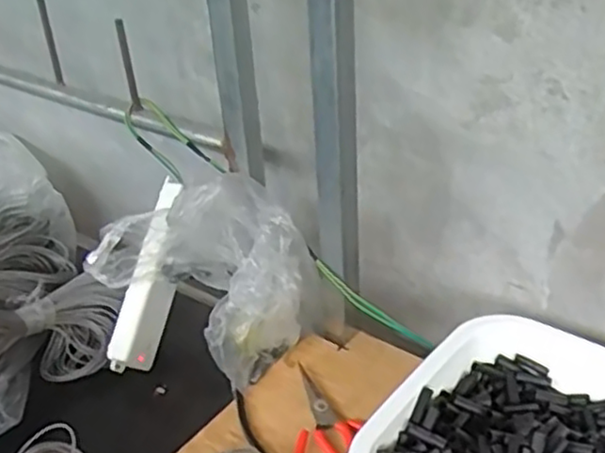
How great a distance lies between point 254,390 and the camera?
625 mm

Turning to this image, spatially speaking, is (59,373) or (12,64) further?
(12,64)

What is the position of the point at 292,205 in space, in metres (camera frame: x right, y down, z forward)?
(-0.011, -0.023, 0.750)

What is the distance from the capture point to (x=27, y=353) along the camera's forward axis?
72.4cm

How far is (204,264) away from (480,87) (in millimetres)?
317

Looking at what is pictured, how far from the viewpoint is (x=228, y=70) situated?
609 millimetres

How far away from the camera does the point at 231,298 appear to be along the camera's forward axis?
0.614 metres

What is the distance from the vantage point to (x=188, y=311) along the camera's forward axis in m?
0.764

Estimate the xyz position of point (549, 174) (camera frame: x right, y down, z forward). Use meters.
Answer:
(0.193, -0.041, 0.556)

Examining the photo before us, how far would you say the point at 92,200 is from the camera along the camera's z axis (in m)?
0.959

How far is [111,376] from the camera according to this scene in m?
0.716

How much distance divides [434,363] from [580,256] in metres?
0.159

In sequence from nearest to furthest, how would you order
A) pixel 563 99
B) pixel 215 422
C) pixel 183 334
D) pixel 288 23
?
1. pixel 563 99
2. pixel 215 422
3. pixel 288 23
4. pixel 183 334

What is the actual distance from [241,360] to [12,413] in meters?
0.253

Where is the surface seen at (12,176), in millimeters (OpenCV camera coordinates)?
(-362, -63, 868)

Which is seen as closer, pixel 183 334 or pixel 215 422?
pixel 215 422

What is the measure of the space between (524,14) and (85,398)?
538 mm

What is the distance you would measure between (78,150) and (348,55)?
64.4cm

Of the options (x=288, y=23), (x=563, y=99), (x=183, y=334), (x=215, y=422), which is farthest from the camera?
(x=183, y=334)

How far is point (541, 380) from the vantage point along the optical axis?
0.536 meters

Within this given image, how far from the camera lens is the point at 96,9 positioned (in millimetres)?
869

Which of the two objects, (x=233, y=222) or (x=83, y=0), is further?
(x=83, y=0)

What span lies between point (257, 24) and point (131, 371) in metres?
0.371
